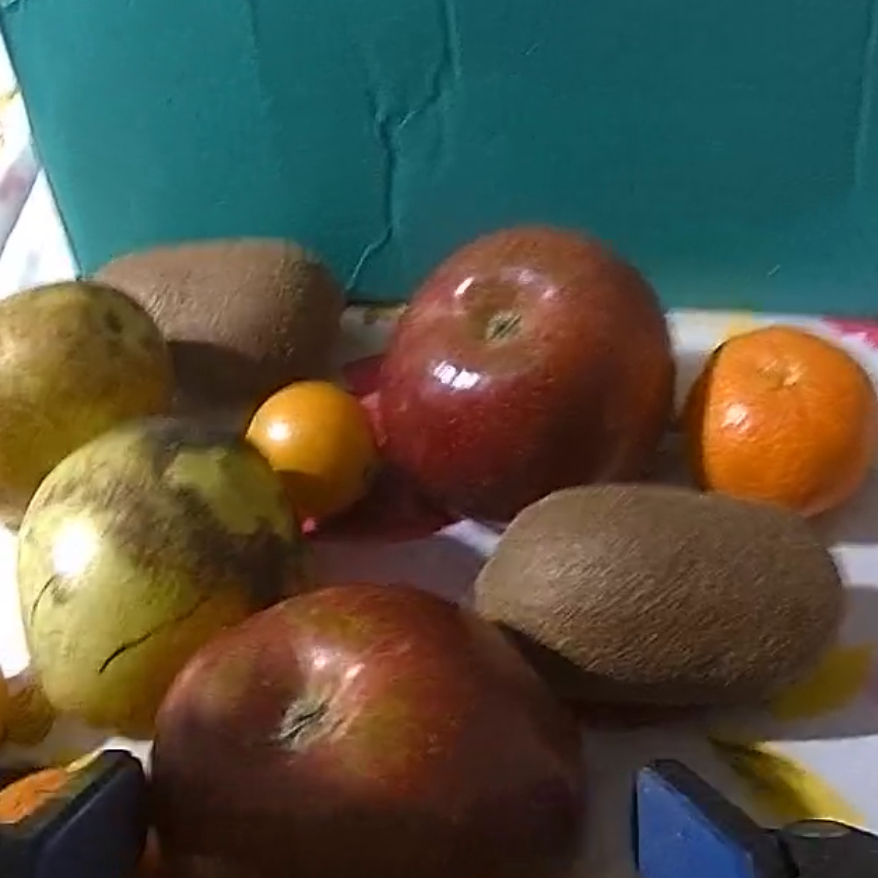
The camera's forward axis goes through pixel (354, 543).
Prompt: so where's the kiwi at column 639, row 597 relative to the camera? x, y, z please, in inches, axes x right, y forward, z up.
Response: [1.7, 6.8, -0.5]

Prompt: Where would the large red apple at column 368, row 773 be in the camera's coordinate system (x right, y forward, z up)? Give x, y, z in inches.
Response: [-0.1, 4.8, -1.1]

